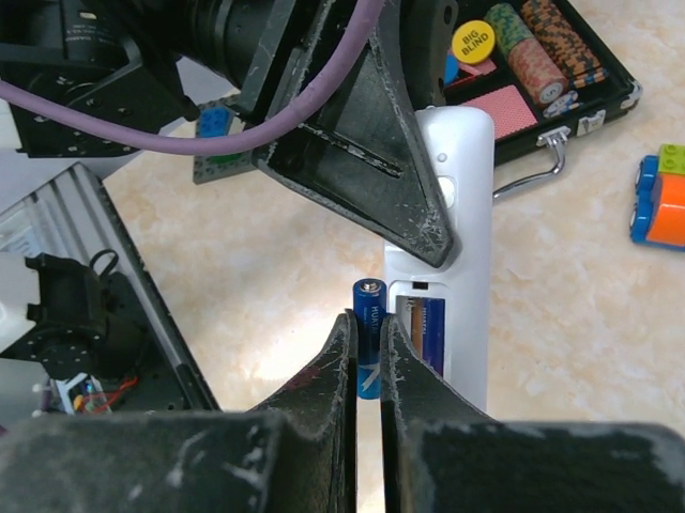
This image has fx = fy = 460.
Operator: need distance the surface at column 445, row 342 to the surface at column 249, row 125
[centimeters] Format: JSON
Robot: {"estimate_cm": 11.4}
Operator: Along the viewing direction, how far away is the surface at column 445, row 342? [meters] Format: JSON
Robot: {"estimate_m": 0.171}
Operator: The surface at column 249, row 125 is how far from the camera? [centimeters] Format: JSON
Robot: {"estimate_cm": 18.8}
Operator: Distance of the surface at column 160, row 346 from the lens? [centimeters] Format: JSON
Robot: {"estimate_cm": 50.3}
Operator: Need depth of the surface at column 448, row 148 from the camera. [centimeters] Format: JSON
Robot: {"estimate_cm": 16.8}
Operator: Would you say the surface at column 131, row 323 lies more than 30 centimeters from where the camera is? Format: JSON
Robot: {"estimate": true}
